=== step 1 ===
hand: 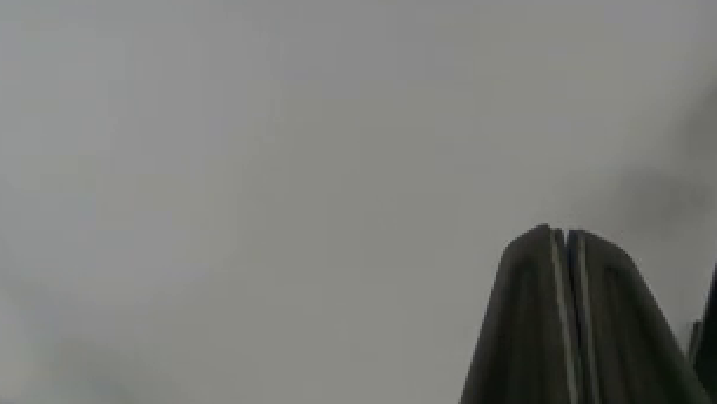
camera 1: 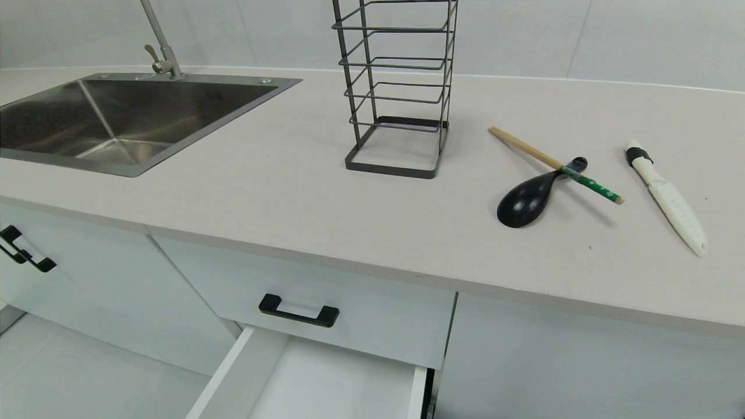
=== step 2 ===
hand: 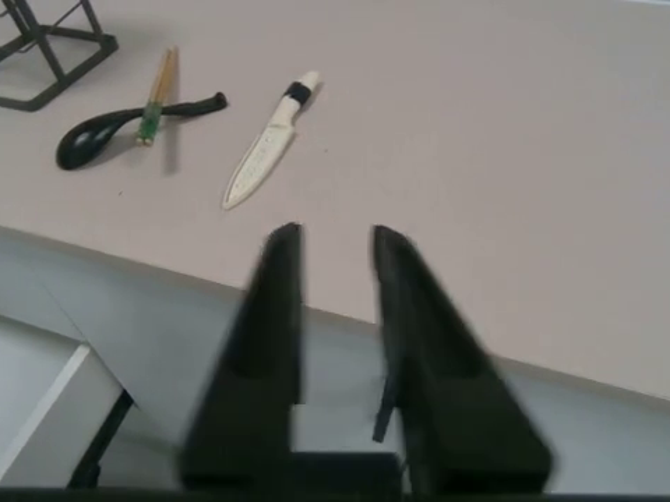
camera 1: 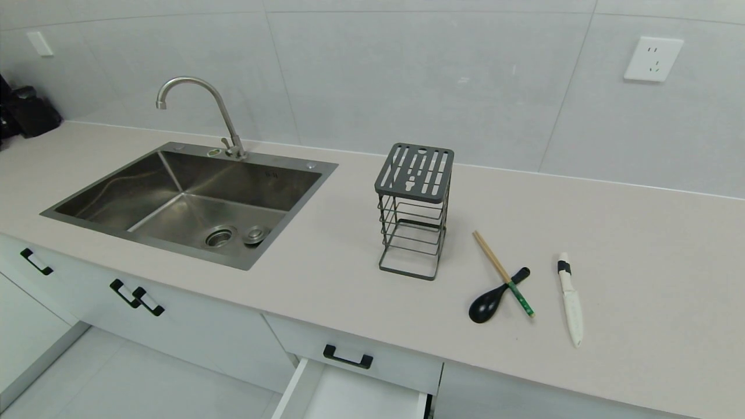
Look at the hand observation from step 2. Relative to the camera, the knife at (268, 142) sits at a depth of 16.8 inches.
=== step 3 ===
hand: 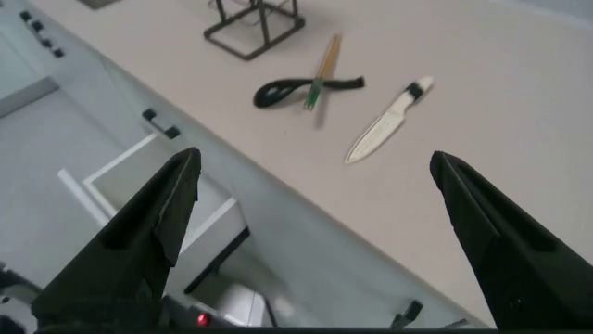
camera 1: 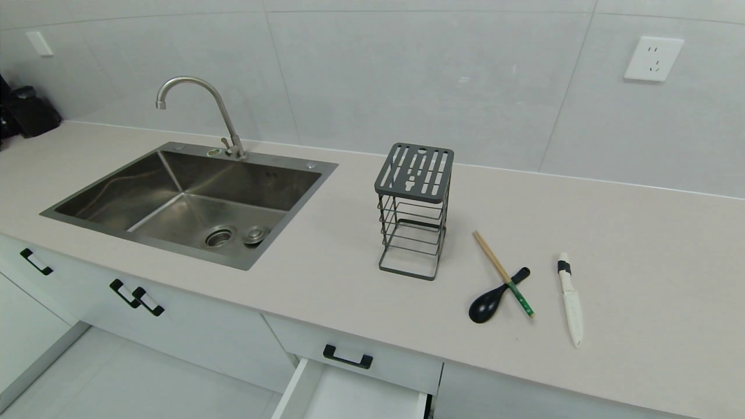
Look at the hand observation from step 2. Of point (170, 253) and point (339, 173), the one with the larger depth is point (339, 173).
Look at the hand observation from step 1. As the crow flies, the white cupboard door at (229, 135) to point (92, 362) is 7.7 inches.
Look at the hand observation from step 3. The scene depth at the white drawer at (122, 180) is 30.4 inches.
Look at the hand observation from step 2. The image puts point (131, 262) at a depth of 13.1 inches.
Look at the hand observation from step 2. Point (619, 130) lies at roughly 18.7 inches from the camera.
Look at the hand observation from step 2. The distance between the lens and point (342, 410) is 18.8 inches.
